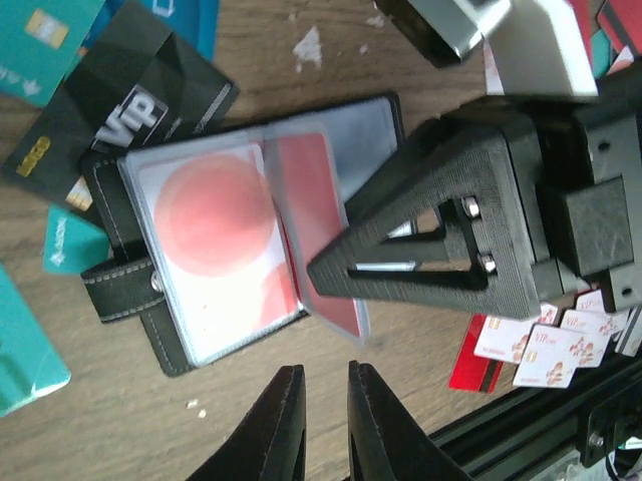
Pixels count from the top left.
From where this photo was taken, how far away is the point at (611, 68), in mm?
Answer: I'd say 297mm.
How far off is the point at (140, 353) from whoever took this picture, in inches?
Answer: The camera is 7.0in from the point at (140, 353).
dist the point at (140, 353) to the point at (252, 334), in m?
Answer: About 0.051m.
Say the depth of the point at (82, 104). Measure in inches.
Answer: Estimated at 5.9in.
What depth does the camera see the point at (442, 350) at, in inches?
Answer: The camera is 10.7in from the point at (442, 350).
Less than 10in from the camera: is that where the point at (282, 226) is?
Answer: Yes
